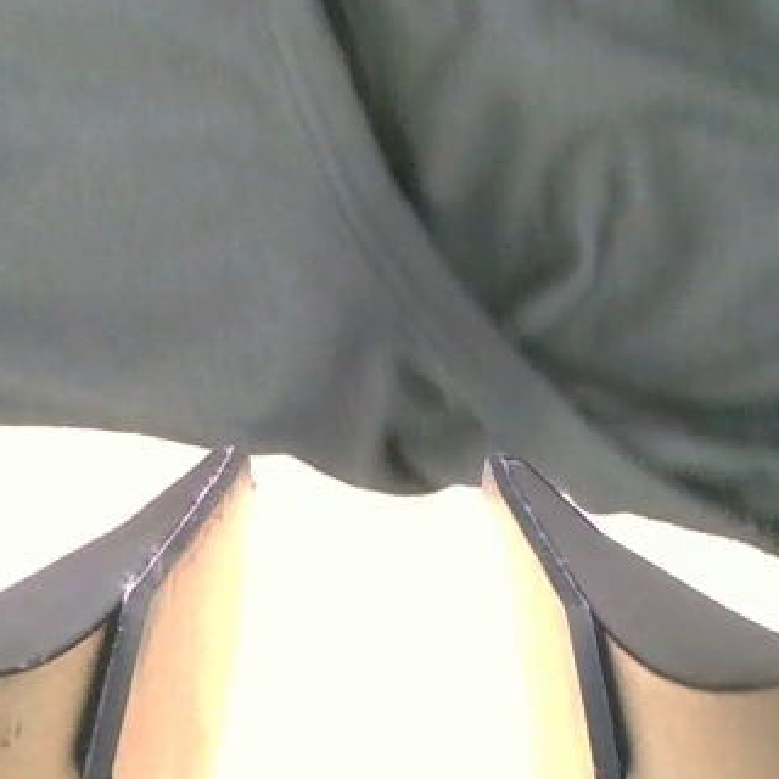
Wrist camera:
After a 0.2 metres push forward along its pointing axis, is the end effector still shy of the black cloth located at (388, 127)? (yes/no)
No.

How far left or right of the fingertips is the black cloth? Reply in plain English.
For the black cloth: 0.004 metres to the right.

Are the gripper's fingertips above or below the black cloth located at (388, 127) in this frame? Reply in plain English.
In the frame, the gripper's fingertips are below the black cloth located at (388, 127).

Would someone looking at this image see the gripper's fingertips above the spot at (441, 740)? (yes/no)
Yes.

